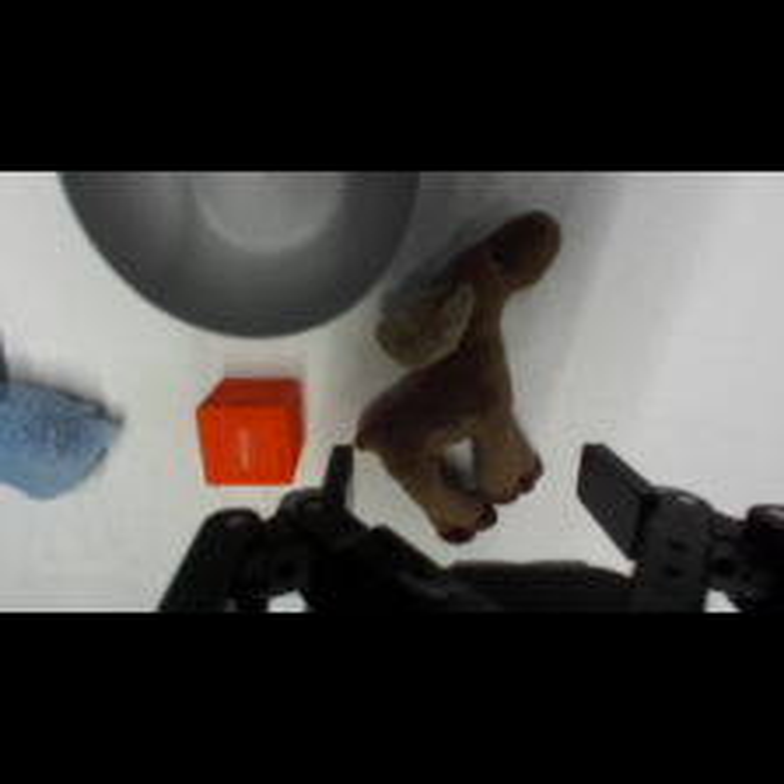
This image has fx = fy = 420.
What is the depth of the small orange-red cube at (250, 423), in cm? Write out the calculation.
True size ≈ 7.1 cm
Endpoints: (250, 379), (250, 484)
Size in the image = 484 - 379 = 105 px
Depth = focal length × true size / size in the image = 420 × 7.1 / 105 = 28.4 cm
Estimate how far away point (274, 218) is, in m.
0.262
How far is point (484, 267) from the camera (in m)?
0.233
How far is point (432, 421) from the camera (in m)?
0.261
